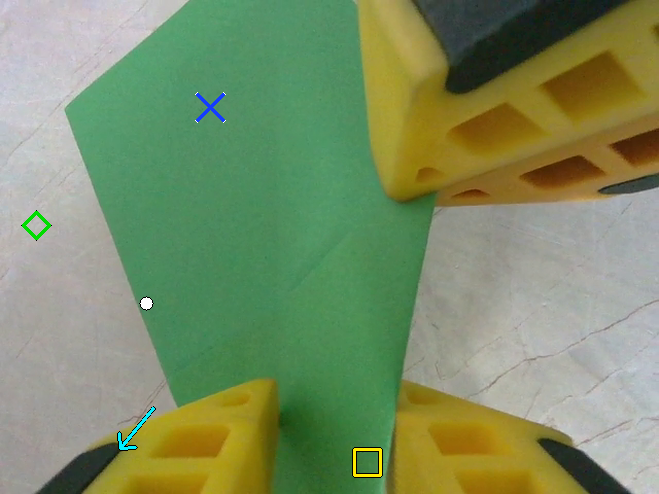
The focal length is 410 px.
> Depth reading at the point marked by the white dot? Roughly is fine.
About 131mm.
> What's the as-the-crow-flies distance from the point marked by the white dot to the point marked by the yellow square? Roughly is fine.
About 85mm.
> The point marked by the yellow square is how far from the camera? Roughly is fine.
About 86mm.
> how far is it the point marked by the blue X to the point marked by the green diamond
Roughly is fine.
About 94mm.
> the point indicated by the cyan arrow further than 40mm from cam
Yes.
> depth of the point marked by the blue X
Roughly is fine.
About 121mm.
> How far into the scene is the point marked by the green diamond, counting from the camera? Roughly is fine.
About 158mm.
